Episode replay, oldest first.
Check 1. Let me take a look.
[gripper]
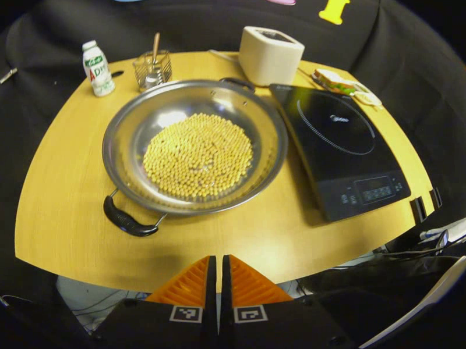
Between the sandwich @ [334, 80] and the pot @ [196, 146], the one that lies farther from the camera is the sandwich.
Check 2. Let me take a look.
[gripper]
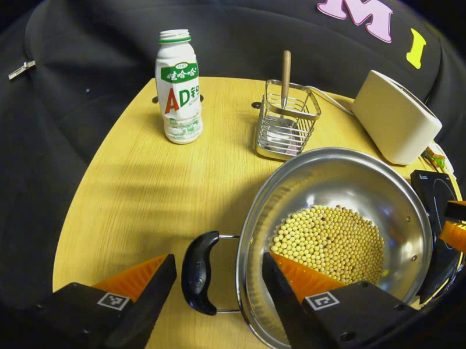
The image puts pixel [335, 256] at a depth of 183 mm.
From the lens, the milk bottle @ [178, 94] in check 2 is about 206 mm away.
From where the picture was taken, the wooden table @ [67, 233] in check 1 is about 194 mm away.
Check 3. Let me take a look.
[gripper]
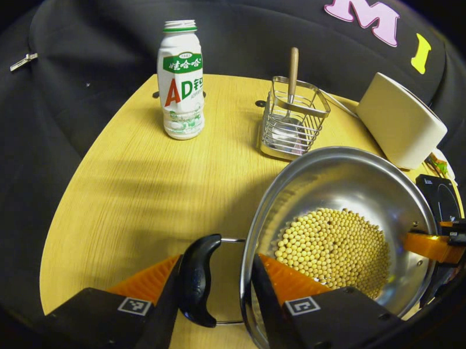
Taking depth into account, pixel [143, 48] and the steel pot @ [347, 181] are 605 mm apart.
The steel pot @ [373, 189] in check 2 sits 212 mm from the camera.
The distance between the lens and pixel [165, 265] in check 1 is 206 mm.
